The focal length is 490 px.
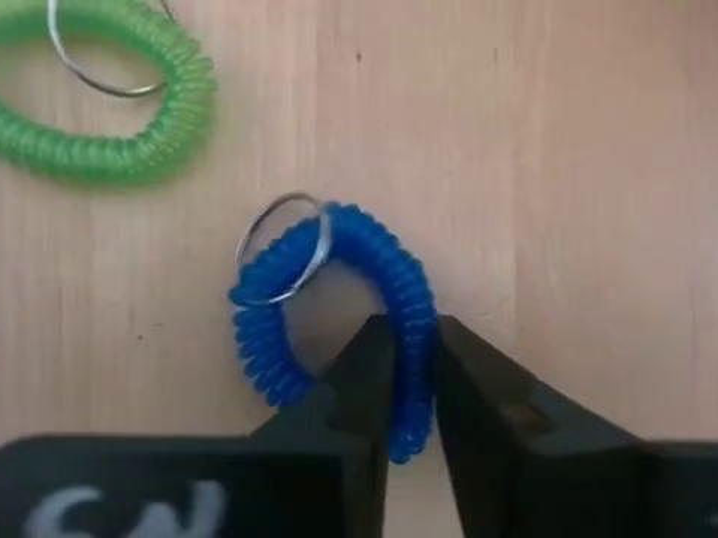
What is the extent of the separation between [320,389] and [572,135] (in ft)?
0.289

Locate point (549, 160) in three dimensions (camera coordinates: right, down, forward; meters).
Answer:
(0.046, -0.026, 0.115)

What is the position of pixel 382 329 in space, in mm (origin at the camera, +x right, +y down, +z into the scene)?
(5, 12, 97)

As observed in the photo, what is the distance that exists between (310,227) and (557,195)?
6.1 centimetres

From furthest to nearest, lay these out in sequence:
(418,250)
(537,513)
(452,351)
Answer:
(418,250) → (452,351) → (537,513)

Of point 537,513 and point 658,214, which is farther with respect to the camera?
point 658,214

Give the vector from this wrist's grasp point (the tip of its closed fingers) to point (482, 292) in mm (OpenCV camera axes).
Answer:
(17, -14, 4)

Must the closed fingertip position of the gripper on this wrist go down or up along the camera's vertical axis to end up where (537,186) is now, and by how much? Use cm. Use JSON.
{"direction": "up", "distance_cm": 3.9}

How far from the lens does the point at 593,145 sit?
11.7cm

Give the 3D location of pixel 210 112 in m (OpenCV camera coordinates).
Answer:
(-0.031, -0.033, 0.103)

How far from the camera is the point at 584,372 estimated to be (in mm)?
118

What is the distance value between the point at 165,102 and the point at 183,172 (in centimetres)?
1.4

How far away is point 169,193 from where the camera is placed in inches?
4.09

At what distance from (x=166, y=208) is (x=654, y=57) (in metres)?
0.122

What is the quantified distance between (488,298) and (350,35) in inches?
2.67

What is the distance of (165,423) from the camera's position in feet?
0.340

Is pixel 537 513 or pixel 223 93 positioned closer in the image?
pixel 537 513

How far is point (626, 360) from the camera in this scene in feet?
0.389

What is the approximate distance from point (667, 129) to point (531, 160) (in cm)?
3.8

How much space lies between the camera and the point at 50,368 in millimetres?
100

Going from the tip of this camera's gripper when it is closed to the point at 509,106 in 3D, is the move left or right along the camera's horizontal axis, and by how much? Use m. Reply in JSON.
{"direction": "right", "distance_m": 0.023}

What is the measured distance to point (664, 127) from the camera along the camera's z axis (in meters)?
0.119

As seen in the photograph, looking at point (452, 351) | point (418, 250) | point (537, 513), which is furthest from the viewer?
point (418, 250)

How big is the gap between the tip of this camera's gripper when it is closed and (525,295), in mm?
31

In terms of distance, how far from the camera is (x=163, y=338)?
0.103 m

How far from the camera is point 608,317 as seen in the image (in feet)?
0.387

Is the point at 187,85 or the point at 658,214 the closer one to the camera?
the point at 187,85
